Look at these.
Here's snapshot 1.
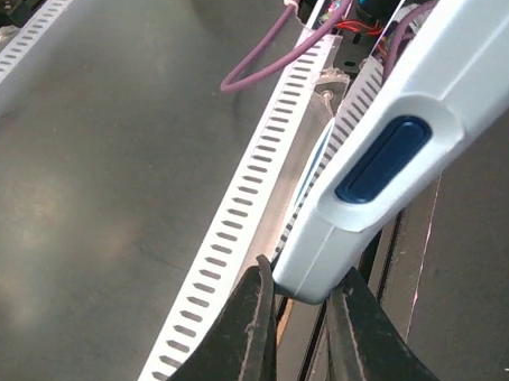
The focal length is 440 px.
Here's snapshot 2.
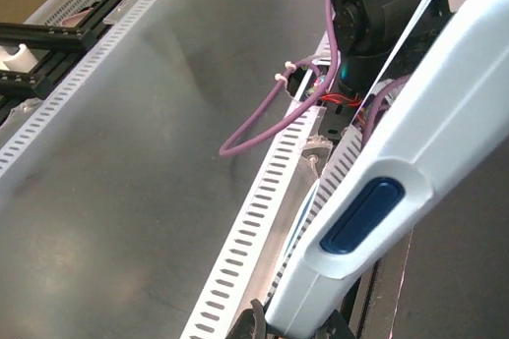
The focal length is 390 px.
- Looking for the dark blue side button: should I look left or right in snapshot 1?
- right
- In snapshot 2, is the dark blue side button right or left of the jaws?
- right
